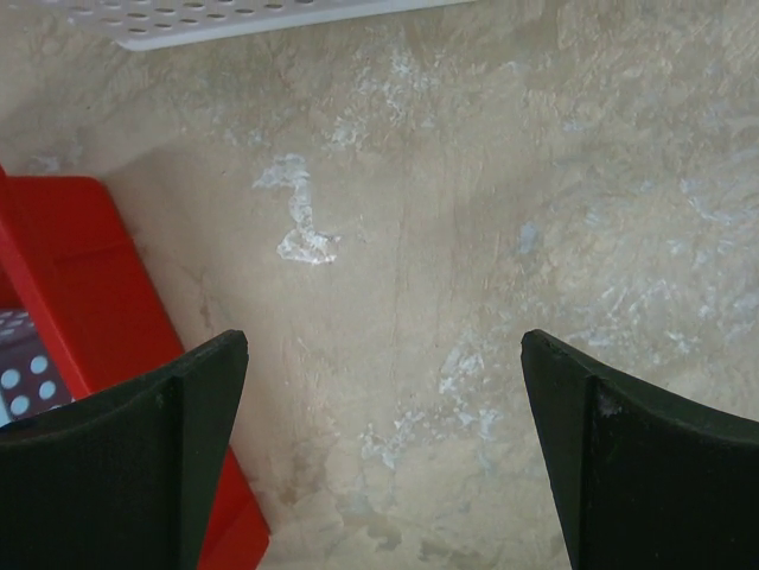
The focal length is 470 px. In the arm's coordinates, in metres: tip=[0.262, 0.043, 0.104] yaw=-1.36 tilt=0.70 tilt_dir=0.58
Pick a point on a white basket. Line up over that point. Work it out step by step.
White basket: pixel (144, 24)
Going straight down, the gripper lands at: (439, 280)
Offset right in the picture ≈ -0.143 m
Offset up in the picture ≈ 0.123 m
Picture right, in the arm's axes = (cos(yaw), sin(yaw)) = (cos(-1.36), sin(-1.36)) = (0.209, -0.978)
Picture up, in the arm's axes = (-sin(yaw), cos(yaw)) = (0.978, 0.209)
Move = offset right * picture right + offset up * picture up = -0.143 * (0.209, -0.978) + 0.123 * (0.978, 0.209) = (0.090, 0.166) m
New position = tip + move = (0.262, 0.043) + (0.090, 0.166) = (0.352, 0.209) m
Length of the move = sqrt(0.090^2 + 0.166^2) = 0.189 m
Lined up already (within 0.02 m)? 0.189 >= 0.02, so no
